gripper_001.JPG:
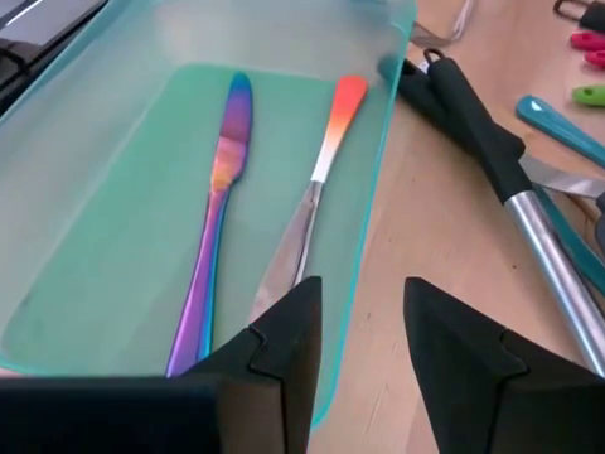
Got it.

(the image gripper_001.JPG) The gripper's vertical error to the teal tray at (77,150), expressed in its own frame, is 0.2 inches up.
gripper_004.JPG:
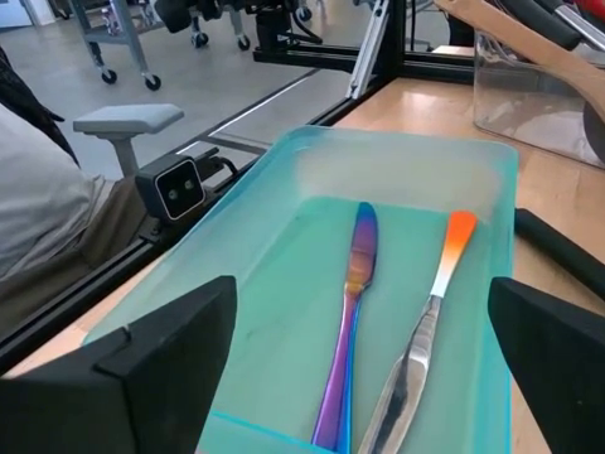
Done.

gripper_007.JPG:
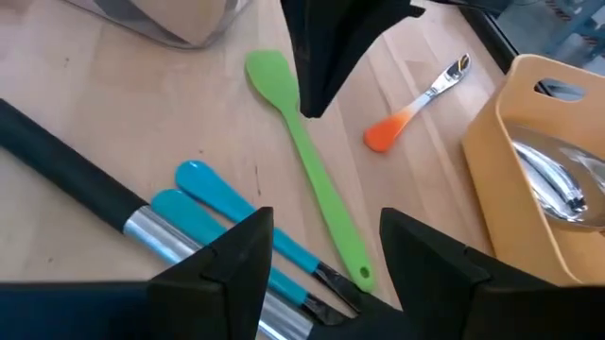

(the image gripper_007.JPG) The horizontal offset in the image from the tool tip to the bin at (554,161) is 7.1 inches to the right.
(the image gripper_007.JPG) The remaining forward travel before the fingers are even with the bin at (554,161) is 4.8 inches.
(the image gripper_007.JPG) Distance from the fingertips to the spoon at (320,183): 4.0 inches.
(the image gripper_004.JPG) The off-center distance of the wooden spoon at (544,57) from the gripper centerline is 7.4 inches to the right.
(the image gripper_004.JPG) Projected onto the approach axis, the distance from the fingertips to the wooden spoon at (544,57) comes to 12.2 inches.
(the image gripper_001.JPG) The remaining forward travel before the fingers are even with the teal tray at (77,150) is 7.1 inches.
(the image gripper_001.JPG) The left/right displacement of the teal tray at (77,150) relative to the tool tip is 7.1 inches to the left.
